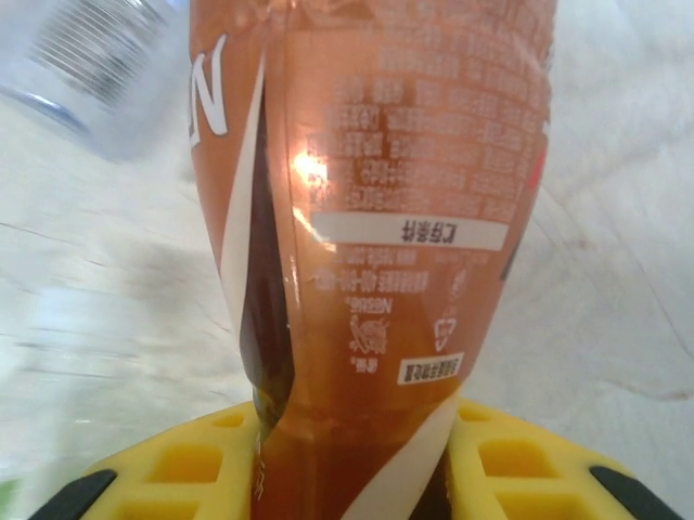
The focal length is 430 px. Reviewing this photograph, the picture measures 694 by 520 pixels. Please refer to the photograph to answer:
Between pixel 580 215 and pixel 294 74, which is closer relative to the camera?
pixel 294 74

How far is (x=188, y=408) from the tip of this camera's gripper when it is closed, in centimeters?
8.7

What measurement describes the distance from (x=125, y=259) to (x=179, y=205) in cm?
3.2

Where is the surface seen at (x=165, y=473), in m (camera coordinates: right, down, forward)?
(-0.026, 0.031, 0.062)

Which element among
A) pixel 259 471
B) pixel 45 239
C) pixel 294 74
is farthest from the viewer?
pixel 45 239

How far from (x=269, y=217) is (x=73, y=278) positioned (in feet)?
0.55

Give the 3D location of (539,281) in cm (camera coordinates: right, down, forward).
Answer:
(6.8, 0.7, 14.5)

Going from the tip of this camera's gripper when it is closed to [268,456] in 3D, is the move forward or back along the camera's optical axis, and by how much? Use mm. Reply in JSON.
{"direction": "back", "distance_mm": 28}

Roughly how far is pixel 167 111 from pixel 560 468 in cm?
19.9

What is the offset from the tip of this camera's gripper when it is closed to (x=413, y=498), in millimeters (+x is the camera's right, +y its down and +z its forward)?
(8, -4, -38)

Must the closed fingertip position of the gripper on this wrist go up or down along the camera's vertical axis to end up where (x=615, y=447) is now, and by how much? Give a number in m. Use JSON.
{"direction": "down", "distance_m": 0.022}

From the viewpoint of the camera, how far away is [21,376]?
0.17m

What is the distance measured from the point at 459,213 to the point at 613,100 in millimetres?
151

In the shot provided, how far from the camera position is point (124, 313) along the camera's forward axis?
17.0 cm

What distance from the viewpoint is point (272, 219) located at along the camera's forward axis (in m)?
0.05

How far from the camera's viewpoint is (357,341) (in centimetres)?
4.9

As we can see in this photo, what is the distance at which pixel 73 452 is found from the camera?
159mm

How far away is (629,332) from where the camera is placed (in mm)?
136

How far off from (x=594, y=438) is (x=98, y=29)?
21.3cm

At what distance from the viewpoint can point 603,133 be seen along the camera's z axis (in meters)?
0.15

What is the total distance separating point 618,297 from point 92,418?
0.19 meters

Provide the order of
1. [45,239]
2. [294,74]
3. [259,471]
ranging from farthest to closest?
[45,239] > [259,471] > [294,74]

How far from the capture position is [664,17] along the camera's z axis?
0.532ft

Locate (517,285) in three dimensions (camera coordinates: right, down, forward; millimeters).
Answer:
(61, 8, 146)

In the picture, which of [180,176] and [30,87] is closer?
[30,87]

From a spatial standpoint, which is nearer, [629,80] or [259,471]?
[259,471]

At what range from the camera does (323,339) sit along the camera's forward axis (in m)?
0.05
